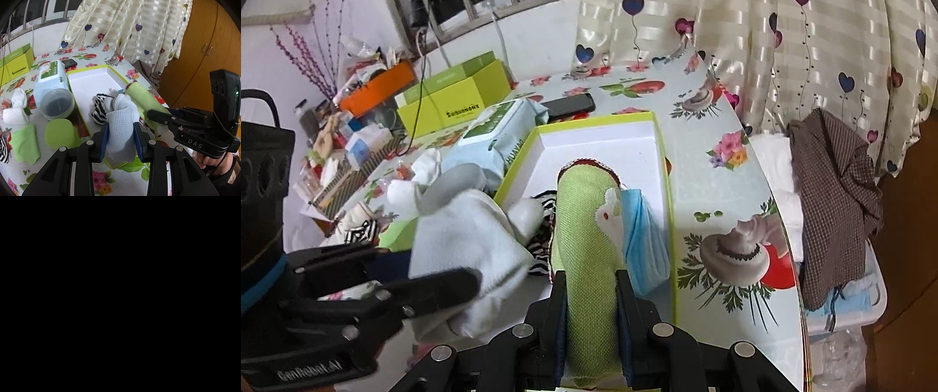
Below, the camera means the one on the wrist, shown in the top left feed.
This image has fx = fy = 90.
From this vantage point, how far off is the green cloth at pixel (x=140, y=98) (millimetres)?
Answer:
around 158mm
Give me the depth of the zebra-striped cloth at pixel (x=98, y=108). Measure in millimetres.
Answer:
around 170mm
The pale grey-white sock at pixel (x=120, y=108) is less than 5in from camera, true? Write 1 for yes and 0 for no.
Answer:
1
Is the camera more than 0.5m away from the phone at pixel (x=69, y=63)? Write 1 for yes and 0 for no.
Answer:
0
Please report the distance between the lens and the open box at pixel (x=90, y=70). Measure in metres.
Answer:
around 0.293m
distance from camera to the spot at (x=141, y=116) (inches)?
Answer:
around 6.5in
